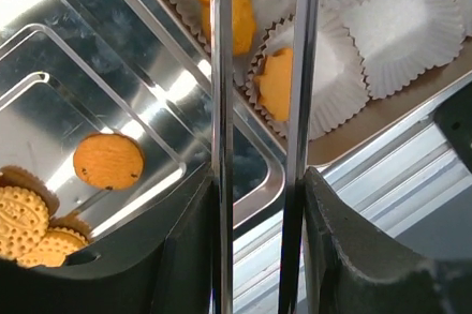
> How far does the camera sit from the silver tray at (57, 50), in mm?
243 mm
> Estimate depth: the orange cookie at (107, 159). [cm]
26.8 cm
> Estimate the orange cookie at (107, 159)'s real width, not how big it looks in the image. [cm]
4.3 cm
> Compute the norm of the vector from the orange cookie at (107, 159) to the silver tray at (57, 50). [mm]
74 mm
